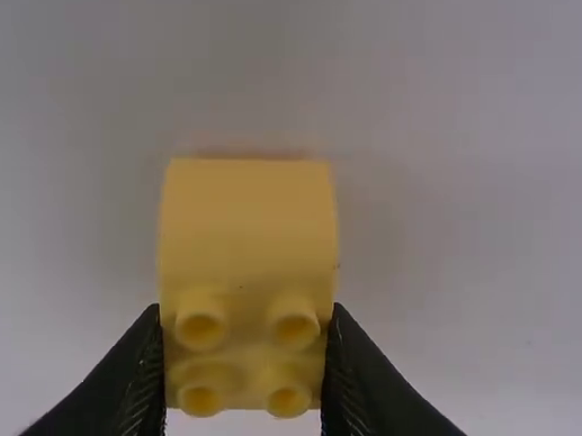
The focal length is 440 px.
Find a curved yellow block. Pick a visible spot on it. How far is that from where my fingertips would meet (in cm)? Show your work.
Where the fingertips would meet: at (239, 329), depth ≈ 9.5 cm
Curved yellow block: at (248, 256), depth ≈ 8.1 cm
Forward = object depth - fingertip depth = 8.1 - 9.5 = -1.4 cm
Right of the fingertips ≈ 0.2 cm
Down from the fingertips ≈ -1.9 cm
Straight-line distance = sqrt(forward^2 + right^2 + down^2) = sqrt((-1.4)^2 + 0.2^2 + (-1.9)^2) = 2.4 cm
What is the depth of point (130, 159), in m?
0.096
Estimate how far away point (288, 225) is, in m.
0.082
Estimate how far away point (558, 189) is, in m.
0.099
